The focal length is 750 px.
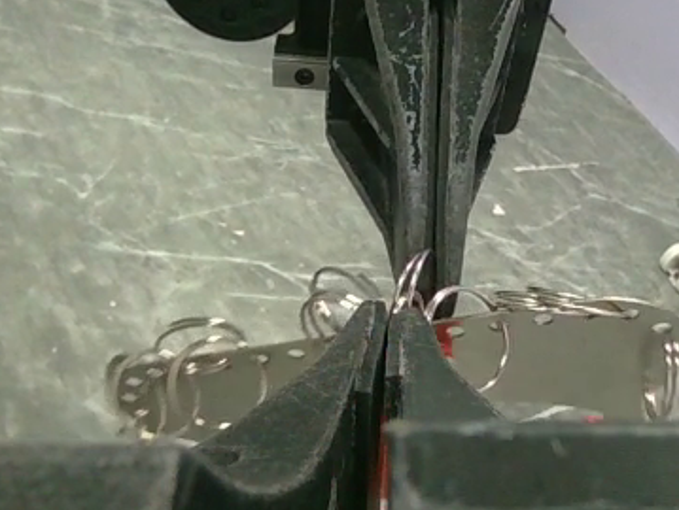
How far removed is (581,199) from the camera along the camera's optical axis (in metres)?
0.659

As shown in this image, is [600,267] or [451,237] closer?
[451,237]

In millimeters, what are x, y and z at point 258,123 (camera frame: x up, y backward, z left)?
(108, -617, 65)

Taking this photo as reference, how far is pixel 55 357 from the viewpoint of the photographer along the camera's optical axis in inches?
16.99

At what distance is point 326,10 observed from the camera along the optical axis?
0.219 meters

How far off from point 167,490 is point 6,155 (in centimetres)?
54.1

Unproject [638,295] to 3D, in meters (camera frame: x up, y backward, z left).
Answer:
(-0.034, -0.589, -0.245)

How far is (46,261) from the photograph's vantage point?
1.557 ft

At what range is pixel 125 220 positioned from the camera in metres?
0.512

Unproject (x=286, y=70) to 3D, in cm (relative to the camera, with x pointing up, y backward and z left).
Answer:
(5.7, -22.9, 1.6)

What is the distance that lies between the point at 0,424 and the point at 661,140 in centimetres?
67.1

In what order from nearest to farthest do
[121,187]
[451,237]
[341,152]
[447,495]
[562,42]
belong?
1. [447,495]
2. [451,237]
3. [341,152]
4. [121,187]
5. [562,42]

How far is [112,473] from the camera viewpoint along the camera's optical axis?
35mm

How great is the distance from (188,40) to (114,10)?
2.77 inches

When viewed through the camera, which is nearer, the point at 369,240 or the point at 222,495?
the point at 222,495

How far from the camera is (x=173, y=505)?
0.113 ft

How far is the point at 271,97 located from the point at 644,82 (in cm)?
44.5

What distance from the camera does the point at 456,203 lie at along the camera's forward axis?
17.1 centimetres

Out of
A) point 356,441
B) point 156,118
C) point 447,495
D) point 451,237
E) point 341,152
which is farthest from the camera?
point 156,118

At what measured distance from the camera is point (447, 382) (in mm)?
99

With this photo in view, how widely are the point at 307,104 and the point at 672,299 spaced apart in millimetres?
352

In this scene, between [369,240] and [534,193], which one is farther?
[534,193]

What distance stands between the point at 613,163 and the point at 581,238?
14.0 centimetres
